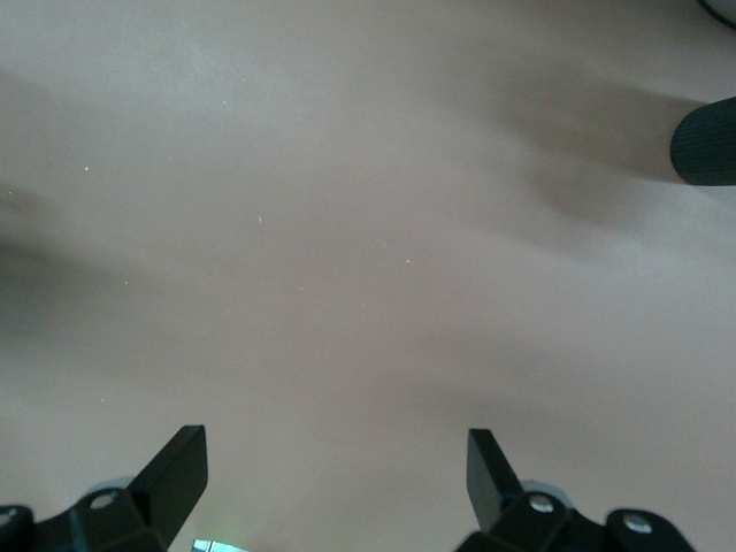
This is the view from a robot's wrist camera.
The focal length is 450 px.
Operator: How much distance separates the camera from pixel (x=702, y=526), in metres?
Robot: roughly 0.632 metres
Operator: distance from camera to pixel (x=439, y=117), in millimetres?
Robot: roughly 525 millimetres
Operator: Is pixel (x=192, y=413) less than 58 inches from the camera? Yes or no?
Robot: yes
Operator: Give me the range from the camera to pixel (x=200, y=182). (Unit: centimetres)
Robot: roughly 54.2 centimetres
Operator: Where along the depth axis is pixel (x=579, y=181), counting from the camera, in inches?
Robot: roughly 21.2 inches
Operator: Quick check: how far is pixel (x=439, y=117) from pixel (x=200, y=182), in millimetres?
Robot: roughly 299 millimetres
